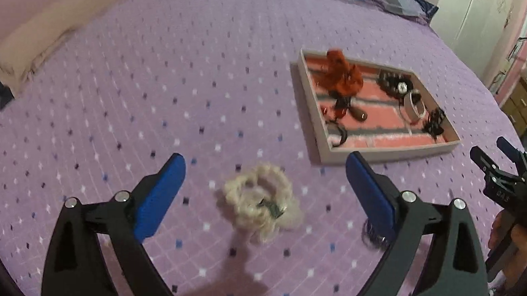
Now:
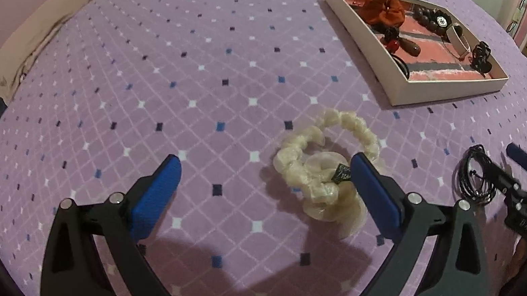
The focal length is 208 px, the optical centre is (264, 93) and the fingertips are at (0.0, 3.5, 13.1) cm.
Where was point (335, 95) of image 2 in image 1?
[277, 150]
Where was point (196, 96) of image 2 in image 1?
[180, 137]
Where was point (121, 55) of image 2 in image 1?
[125, 87]
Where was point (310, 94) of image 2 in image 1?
[258, 148]
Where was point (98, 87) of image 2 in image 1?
[106, 111]
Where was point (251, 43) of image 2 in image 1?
[226, 100]
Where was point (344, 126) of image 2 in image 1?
[270, 176]
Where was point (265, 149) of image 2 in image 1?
[219, 180]
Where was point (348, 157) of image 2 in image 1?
[274, 194]
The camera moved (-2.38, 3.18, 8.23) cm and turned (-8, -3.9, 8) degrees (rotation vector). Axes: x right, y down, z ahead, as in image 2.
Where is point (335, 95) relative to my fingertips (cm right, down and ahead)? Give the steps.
Match in image 1: (277, 150)
Lens distortion: small
Corrected for the turn = (277, 150) rotated by (8, 3.9, -8) degrees = (296, 117)
Shift in x = 296 - 335 = -39 px
Pixels from centre = 296 - 264 = 32 px
Depth = (focal length × move right - pixels from centre × move ahead) / shift = (208 × (-2.38) - 32 × 8.23) / (-39) = (-495.04 - 263.36) / (-39) = -758.4 / (-39) = 19.4 cm
Right of the camera ≈ 6.9 cm
Down from the camera ≈ 0.1 cm
From the fingertips = (right, down, depth) - fingertips = (6.9, 0.1, 19.4) - (0.0, 3.5, 13.1) = (6.9, -3.4, 6.3) cm
If I closed now, would that point be between the fingertips? no
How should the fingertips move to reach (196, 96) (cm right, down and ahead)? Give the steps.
Match in image 1: (180, 137)
Lens distortion: too large to triangulate
Estimated depth ≈ 18.4 cm
Right of the camera ≈ -6.2 cm
Down from the camera ≈ 0.2 cm
From the fingertips = (right, down, depth) - fingertips = (-6.2, 0.2, 18.4) - (0.0, 3.5, 13.1) = (-6.2, -3.3, 5.3) cm
If I closed now, would that point be between the fingertips? no
